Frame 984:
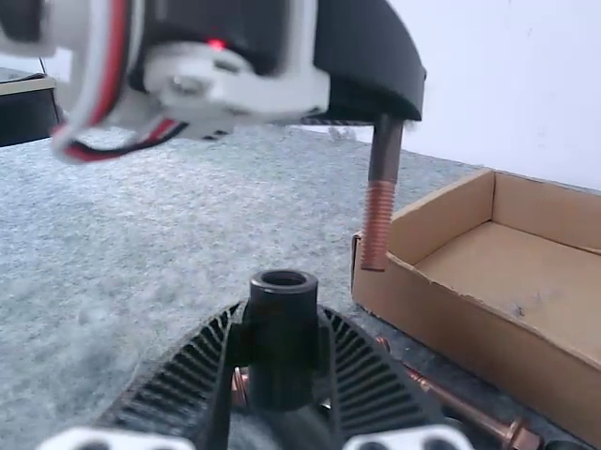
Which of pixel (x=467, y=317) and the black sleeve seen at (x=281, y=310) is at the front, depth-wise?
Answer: black sleeve seen at (x=281, y=310)
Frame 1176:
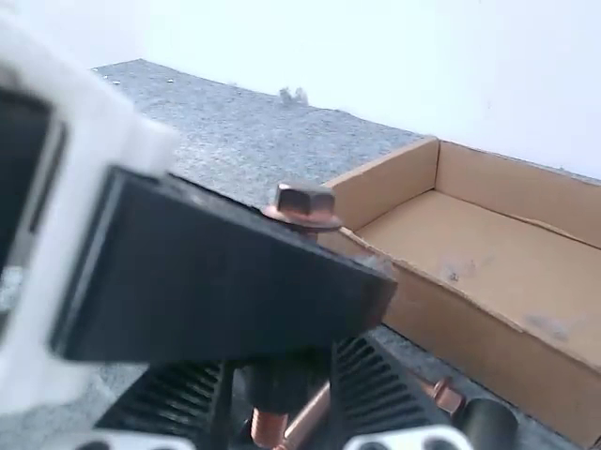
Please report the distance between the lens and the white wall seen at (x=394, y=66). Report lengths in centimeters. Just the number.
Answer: 46.9
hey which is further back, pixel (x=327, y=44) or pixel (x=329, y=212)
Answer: pixel (x=327, y=44)
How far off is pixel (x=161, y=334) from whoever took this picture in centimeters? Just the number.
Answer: 5.5
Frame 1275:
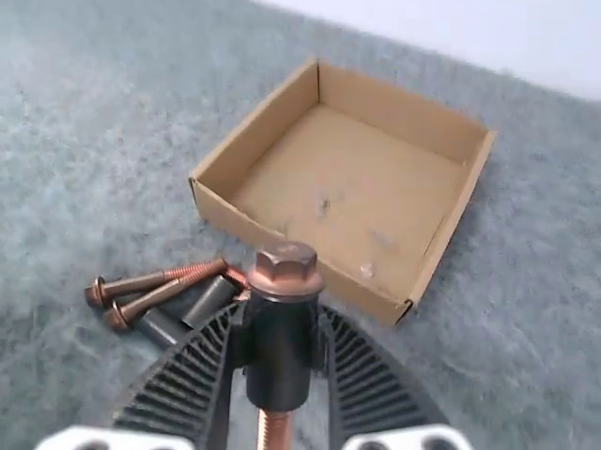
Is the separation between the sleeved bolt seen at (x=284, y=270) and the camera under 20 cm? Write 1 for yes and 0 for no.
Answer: 1
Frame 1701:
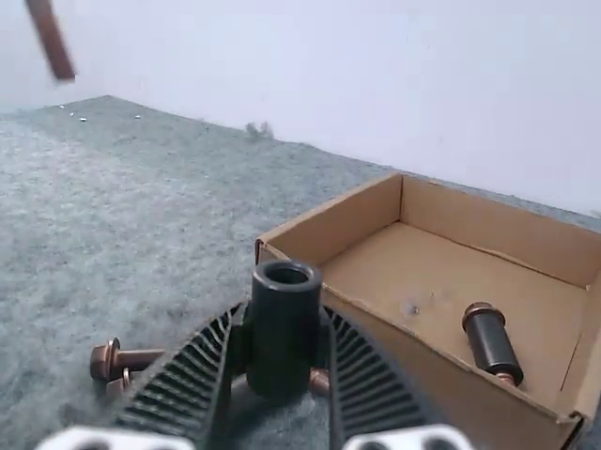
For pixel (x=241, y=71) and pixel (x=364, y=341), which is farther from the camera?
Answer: pixel (x=241, y=71)
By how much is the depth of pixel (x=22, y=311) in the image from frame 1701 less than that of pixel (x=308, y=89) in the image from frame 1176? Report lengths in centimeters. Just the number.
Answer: 32.3
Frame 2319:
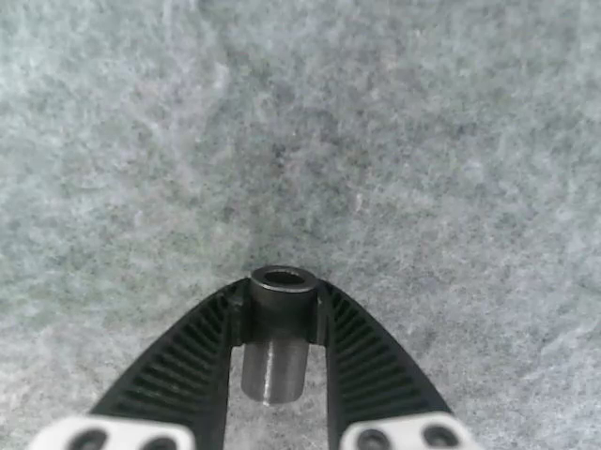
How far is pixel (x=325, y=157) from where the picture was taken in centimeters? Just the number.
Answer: 11.6
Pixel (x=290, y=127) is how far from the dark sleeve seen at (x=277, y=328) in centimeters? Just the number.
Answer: 5.4
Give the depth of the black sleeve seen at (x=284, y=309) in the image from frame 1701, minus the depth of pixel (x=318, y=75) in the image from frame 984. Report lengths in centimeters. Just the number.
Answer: 2.6
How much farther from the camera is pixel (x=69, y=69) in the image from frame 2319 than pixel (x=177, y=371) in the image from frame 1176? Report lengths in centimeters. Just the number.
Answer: 2.1
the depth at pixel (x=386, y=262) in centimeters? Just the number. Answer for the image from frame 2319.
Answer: 12.6
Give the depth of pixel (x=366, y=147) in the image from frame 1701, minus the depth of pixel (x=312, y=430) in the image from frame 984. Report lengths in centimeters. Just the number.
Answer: 35.0
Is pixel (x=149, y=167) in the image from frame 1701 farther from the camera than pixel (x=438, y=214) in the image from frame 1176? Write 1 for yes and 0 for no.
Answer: 1
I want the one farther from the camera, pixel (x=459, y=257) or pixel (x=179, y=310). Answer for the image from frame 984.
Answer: pixel (x=459, y=257)
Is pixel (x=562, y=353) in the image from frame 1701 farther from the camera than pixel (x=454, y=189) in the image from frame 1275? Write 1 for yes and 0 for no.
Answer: 0
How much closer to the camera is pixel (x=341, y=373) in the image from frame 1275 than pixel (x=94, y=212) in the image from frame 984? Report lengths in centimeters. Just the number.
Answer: 25.9
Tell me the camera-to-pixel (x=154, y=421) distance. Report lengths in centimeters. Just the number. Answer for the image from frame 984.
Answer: 7.6
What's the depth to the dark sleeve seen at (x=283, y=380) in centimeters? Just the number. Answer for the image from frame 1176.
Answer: 11.1
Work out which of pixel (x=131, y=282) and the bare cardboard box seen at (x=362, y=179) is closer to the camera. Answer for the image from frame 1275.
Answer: pixel (x=131, y=282)
